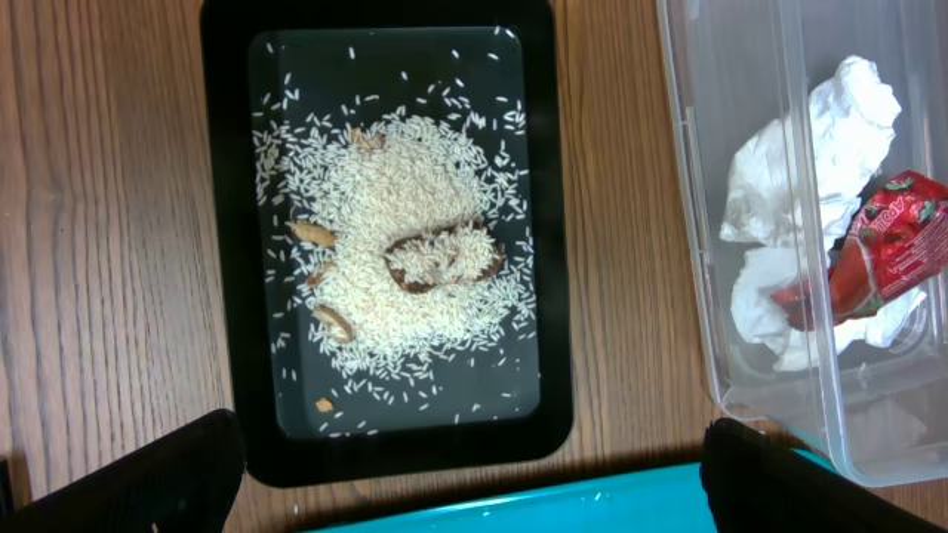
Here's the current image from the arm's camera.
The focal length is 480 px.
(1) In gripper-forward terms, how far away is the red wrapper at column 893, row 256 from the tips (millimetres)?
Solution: around 204 millimetres
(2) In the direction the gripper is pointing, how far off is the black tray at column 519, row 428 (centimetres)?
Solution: around 16.5 centimetres
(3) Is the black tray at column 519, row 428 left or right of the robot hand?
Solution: right
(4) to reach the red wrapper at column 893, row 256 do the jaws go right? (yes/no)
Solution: yes
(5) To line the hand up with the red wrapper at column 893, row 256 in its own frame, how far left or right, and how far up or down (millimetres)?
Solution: right by 265 millimetres, down by 54 millimetres
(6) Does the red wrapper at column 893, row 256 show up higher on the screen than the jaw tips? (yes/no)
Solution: yes
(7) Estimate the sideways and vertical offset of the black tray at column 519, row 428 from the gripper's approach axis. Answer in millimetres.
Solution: right by 28 millimetres, down by 159 millimetres
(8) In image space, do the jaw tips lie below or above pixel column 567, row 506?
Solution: above
